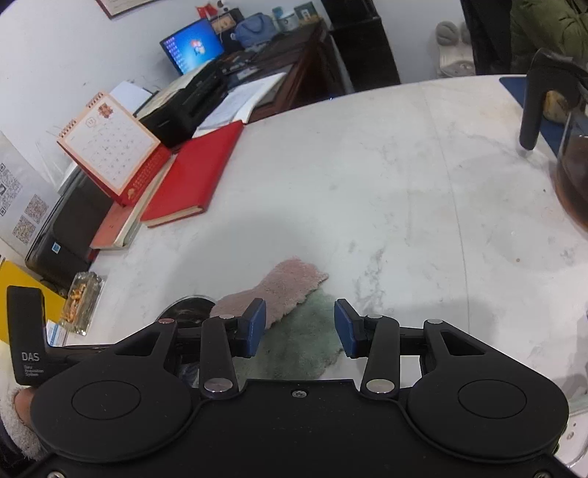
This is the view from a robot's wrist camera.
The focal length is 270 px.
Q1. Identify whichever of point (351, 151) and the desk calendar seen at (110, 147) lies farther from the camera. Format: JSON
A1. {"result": "desk calendar seen at (110, 147)"}

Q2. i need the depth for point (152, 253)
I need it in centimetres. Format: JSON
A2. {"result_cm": 45.0}

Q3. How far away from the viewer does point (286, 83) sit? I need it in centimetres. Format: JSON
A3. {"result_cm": 72.6}

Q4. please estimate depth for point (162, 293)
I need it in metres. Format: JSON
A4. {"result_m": 0.372}

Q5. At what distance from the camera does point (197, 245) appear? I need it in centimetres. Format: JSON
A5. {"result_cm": 39.7}

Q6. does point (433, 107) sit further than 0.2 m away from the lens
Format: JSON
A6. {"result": true}

